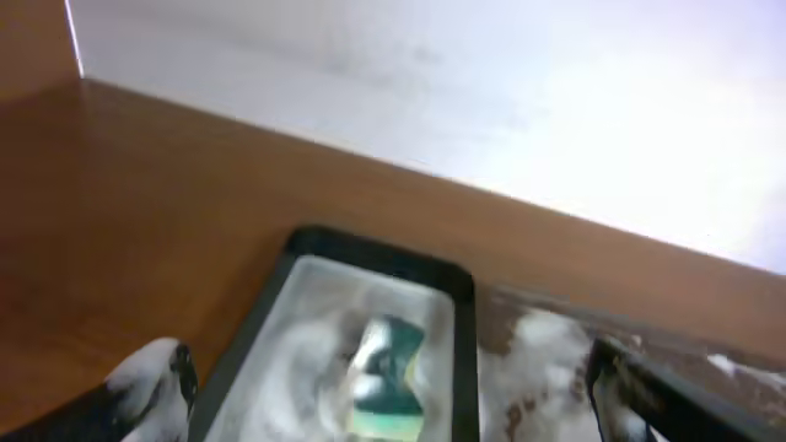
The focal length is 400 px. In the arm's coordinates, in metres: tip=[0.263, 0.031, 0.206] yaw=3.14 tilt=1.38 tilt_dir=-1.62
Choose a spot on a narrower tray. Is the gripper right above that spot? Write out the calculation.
Narrower tray: at (457, 306)
Spot straight below the gripper: below the picture
Offset right in the picture ≈ 0.117 m
Offset up in the picture ≈ 0.220 m
Picture right, in the arm's axes = (cos(yaw), sin(yaw)) = (cos(3.14), sin(3.14)) = (-1.000, 0.002)
Picture up, in the arm's axes = (-sin(yaw), cos(yaw)) = (-0.002, -1.000)
Move = offset right × picture right + offset up × picture up = 0.117 × (-1.000, 0.002) + 0.220 × (-0.002, -1.000) = (-0.117, -0.220) m
Goal = tip + move = (0.263, 0.031) + (-0.117, -0.220) = (0.146, -0.189) m
Distance to move = √((-0.117)² + (-0.220)²) = 0.249 m
Lined up (within 0.02 m)? 0.249 ≥ 0.02, so no
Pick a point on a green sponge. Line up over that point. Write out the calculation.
Green sponge: at (392, 367)
Spot straight below the gripper: below the picture
Offset right in the picture ≈ 0.042 m
Offset up in the picture ≈ 0.119 m
Picture right, in the arm's axes = (cos(yaw), sin(yaw)) = (cos(3.14), sin(3.14)) = (-1.000, 0.002)
Picture up, in the arm's axes = (-sin(yaw), cos(yaw)) = (-0.002, -1.000)
Move = offset right × picture right + offset up × picture up = 0.042 × (-1.000, 0.002) + 0.119 × (-0.002, -1.000) = (-0.042, -0.119) m
Goal = tip + move = (0.263, 0.031) + (-0.042, -0.119) = (0.221, -0.088) m
Distance to move = √((-0.042)² + (-0.119)²) = 0.126 m
Lined up before moving (within 0.02 m)? 0.126 ≥ 0.02, so no
